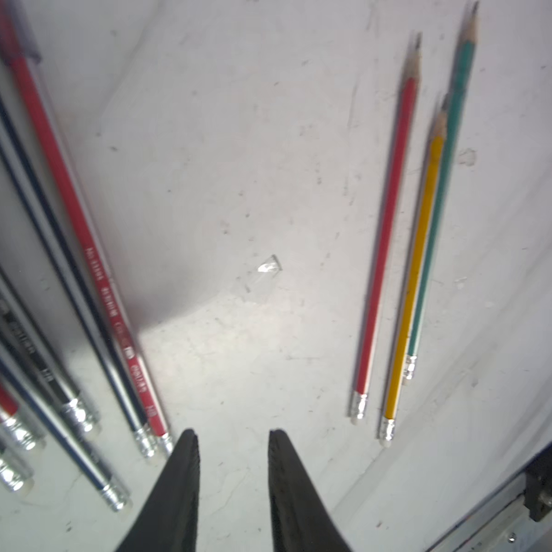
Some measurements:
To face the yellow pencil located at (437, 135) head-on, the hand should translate 9.9 cm to the right and 7.5 cm up.
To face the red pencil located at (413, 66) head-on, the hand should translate 8.1 cm to the right and 10.3 cm up.
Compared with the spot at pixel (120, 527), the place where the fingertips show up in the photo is higher.
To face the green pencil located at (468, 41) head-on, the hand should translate 11.0 cm to the right and 11.4 cm up.
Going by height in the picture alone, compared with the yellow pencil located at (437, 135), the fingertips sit lower.
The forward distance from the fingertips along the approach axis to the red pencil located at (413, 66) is 10.7 cm.
